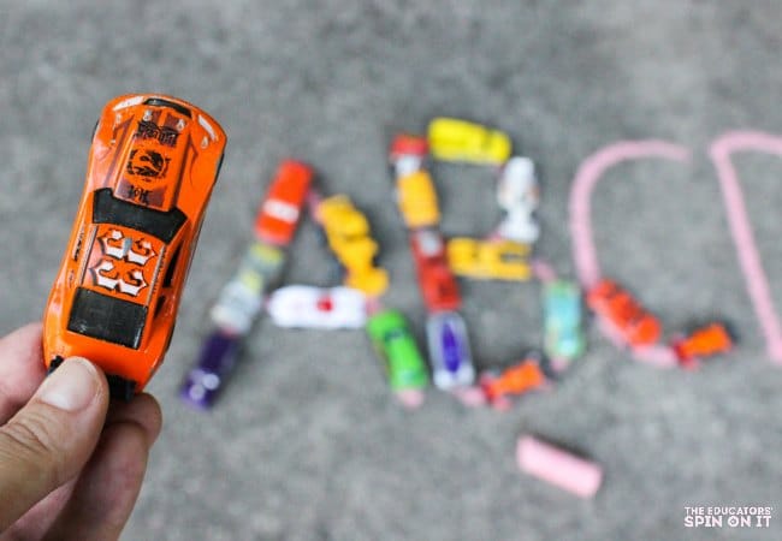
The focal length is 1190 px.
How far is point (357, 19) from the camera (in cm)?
88.9
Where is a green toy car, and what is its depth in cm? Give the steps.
Position in the image: (398, 354)
Endpoints: (380, 311), (419, 402)
Size in pixels = sqrt((419 - 380)^2 + (402 - 311)^2) = 99 px
True size: about 6.6 cm
Distance = focal length * true size / size in pixels = 1190 * 6.6 / 99 = 79.3 cm
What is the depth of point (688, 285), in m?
0.850
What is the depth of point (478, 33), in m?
0.894
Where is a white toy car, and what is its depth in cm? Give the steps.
Position in the image: (318, 307)
Endpoints: (266, 305), (366, 309)
Size in pixels = sqrt((366 - 266)^2 + (309 - 305)^2) = 100 px
True size: about 6.8 cm
Distance = focal length * true size / size in pixels = 1190 * 6.8 / 100 = 80.9 cm
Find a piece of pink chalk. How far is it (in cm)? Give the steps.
Position in the image: (558, 467)
Endpoints: (516, 447), (599, 486)
Size in pixels = sqrt((599 - 516)^2 + (486 - 447)^2) = 92 px
True size: about 6.1 cm
Distance = focal length * true size / size in pixels = 1190 * 6.1 / 92 = 78.9 cm
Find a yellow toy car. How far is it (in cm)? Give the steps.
Position in the image: (351, 244)
Endpoints: (329, 197), (377, 295)
Size in pixels = sqrt((377 - 329)^2 + (295 - 197)^2) = 109 px
True size: about 7.4 cm
Distance = focal length * true size / size in pixels = 1190 * 7.4 / 109 = 80.8 cm
